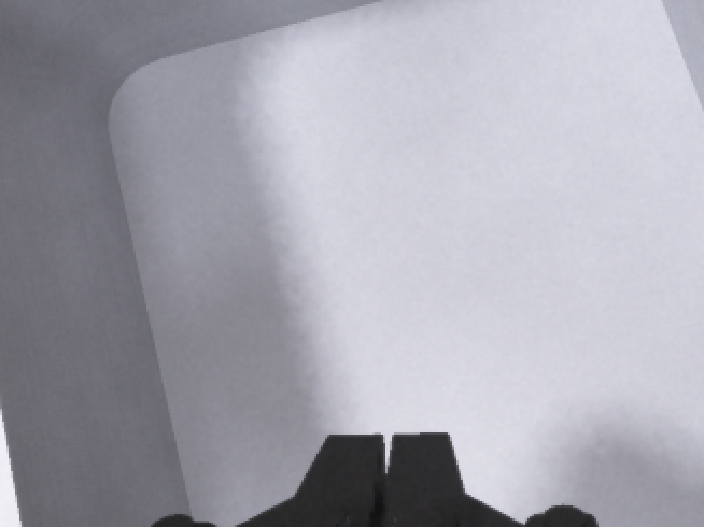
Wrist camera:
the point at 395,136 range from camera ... 207 mm
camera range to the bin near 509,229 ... 199 mm
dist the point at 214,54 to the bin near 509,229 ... 84 mm
